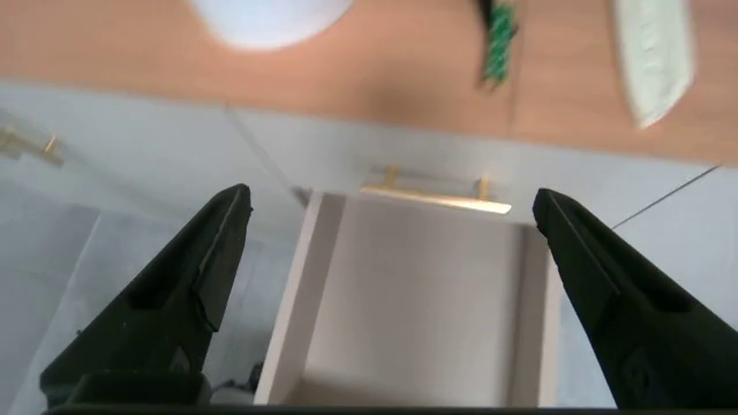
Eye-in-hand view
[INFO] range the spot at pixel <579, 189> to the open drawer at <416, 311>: 36.9 cm
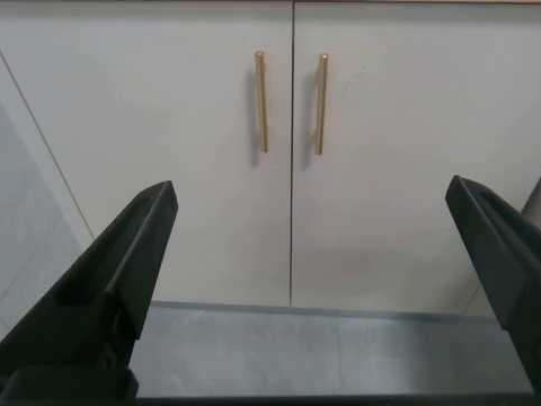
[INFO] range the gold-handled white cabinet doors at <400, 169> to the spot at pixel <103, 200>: 49.6 cm
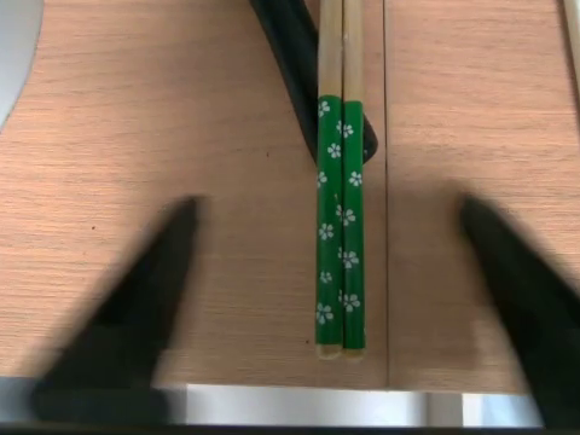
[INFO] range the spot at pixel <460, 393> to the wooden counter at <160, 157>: 13.6 cm
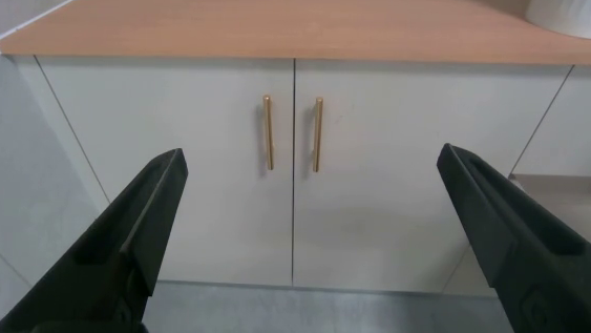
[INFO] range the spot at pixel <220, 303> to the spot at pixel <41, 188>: 56.9 cm
